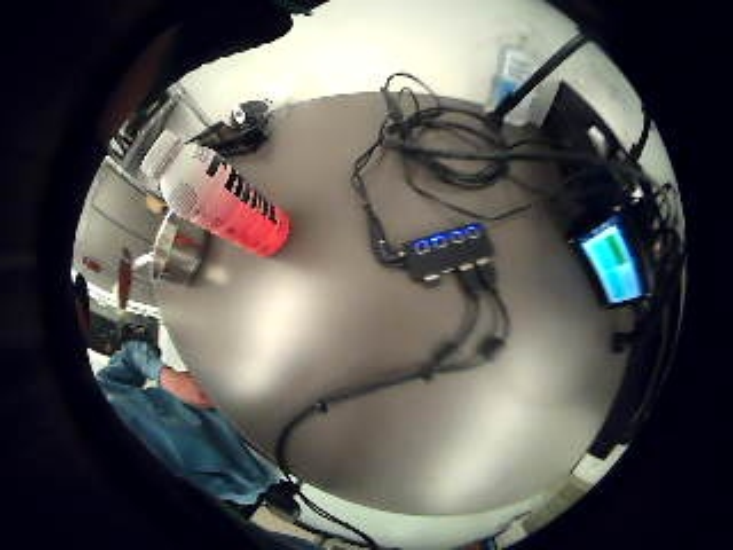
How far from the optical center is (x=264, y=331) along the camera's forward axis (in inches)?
7.26

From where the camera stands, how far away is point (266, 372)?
6.61 inches

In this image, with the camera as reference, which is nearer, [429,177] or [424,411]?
[424,411]

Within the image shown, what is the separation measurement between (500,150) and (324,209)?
0.283 metres

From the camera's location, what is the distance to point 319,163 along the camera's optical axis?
0.253 metres

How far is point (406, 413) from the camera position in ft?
0.433

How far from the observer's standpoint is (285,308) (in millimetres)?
188

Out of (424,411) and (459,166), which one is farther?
(459,166)

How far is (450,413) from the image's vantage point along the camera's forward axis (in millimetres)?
119

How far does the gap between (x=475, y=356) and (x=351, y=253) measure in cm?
16.7

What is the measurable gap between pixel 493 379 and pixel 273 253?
0.957 feet

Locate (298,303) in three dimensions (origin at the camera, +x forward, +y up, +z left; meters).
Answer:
(0.187, -0.045, 0.084)

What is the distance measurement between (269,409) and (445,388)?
20.8 cm

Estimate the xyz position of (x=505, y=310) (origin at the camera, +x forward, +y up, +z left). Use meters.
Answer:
(0.139, -0.045, -0.130)

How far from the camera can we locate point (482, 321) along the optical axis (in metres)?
0.145

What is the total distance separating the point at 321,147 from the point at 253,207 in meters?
0.191

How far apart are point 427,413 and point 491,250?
17.0 centimetres

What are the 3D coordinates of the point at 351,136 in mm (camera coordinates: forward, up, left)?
(262, 230, 36)

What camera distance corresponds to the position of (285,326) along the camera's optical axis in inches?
7.14

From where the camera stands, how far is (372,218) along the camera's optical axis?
0.184 m

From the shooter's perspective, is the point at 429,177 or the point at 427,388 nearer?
the point at 427,388
